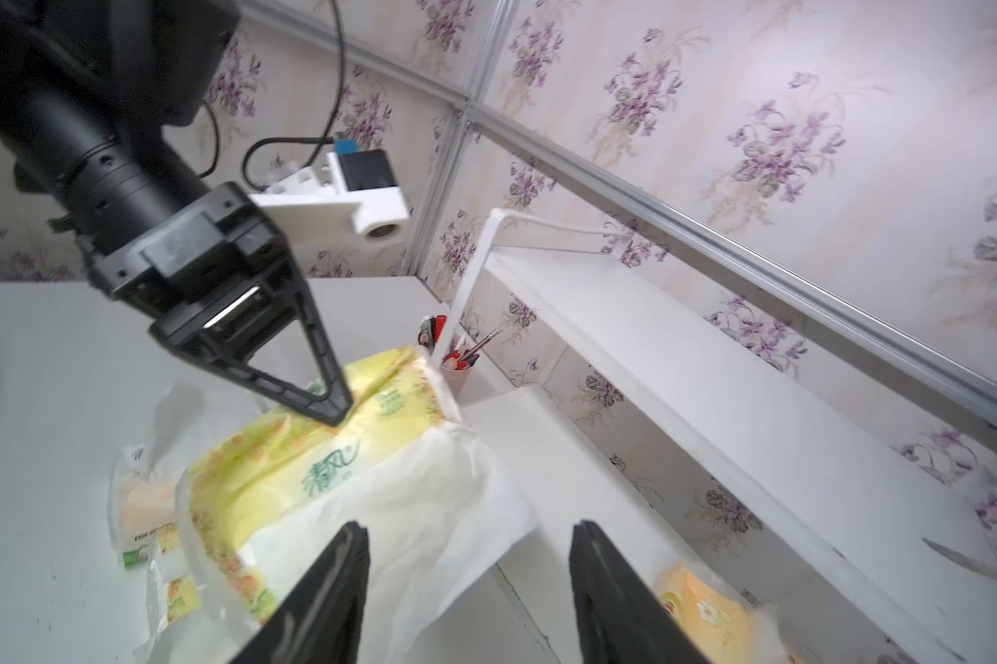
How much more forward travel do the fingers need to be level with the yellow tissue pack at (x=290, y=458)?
About 0.069 meters, forward only.

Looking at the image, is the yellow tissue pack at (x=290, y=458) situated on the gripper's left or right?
Should be left.

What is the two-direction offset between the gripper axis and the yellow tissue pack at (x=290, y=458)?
Go 0.083 meters left and 0.043 meters down.

